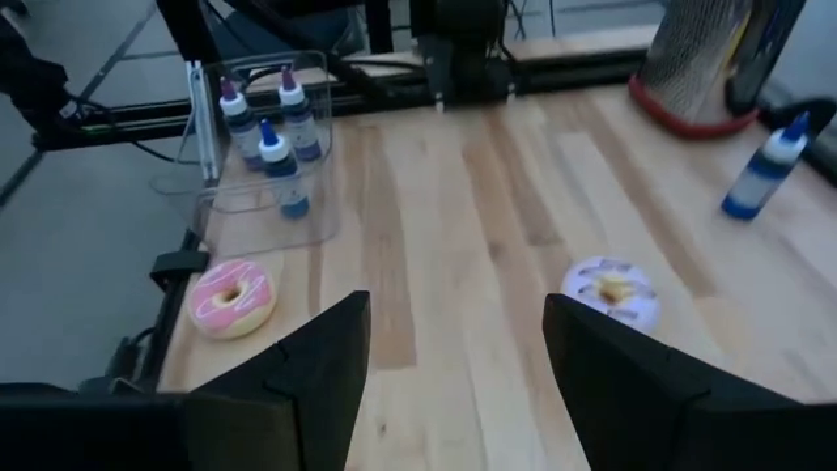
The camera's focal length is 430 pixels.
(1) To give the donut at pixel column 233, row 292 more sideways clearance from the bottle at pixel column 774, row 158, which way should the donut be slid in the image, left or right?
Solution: Left.
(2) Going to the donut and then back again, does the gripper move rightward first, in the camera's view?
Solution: No.
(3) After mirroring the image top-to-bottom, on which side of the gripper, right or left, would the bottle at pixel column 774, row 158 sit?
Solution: Right.
